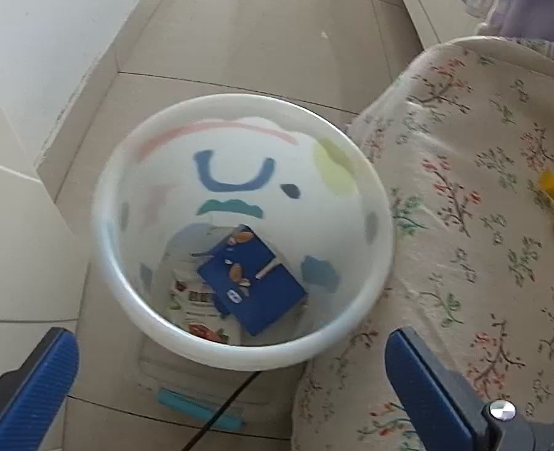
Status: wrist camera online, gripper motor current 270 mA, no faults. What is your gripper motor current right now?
270 mA

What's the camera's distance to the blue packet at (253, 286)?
36.0 cm

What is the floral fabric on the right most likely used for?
Covering a bed or a piece of furniture

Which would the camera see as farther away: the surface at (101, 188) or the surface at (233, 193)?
the surface at (233, 193)

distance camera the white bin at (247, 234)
38.3 cm

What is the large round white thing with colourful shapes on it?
It is an open bin with some discarded packaging inside.

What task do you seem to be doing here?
You seem to be dropping rubbish into a bin or picking it out.

